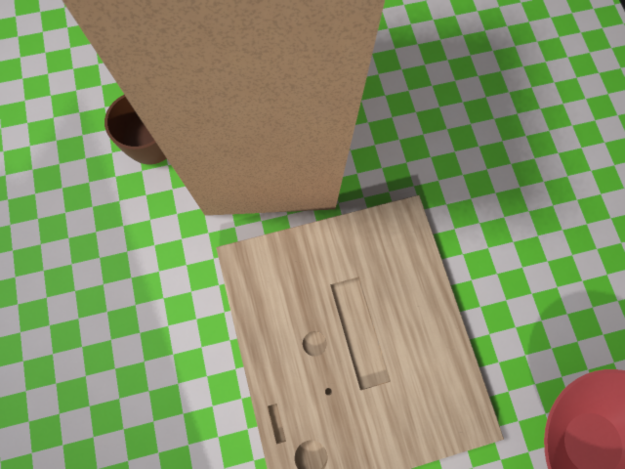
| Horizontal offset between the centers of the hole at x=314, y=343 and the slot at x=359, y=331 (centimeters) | 3.1 cm |
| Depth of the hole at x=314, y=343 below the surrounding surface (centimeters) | 0.5 cm |
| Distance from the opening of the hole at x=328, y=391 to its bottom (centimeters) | 0.8 cm |
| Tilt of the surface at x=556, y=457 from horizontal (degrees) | 49° |
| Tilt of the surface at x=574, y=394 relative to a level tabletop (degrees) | 50° |
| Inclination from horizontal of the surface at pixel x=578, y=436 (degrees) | 0° |
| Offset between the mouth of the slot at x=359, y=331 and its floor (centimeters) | 0.6 cm |
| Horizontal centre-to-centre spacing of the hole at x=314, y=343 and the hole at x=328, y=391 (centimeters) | 3.2 cm |
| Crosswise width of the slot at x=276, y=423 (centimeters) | 0.6 cm |
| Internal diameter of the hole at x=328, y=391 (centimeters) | 0.5 cm |
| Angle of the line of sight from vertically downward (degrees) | 15° |
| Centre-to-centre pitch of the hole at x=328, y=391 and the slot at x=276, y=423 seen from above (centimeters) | 3.8 cm |
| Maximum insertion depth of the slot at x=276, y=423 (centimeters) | 0.6 cm |
